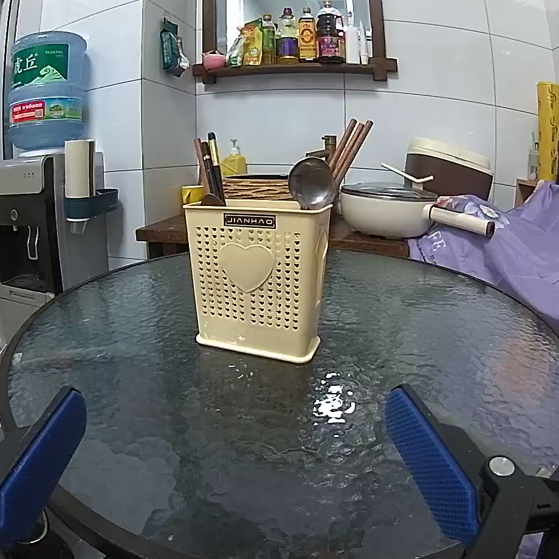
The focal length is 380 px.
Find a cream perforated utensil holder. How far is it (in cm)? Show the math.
Position in the image: (257, 282)
Edge pixels: (192, 273), (322, 284)
Size in the image = √((322 − 192)² + (284 − 273)²) = 130 px
True size ≈ 13.6 cm
Distance from the camera = focal length × true size / size in the image = 380 × 13.6 / 130 = 39.8 cm
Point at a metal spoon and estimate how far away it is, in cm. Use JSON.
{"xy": [312, 183], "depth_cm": 36.4}
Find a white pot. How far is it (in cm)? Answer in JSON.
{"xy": [387, 206], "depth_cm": 88.2}
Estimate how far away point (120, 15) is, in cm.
98.5
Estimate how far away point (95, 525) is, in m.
0.181
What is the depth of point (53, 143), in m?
1.021
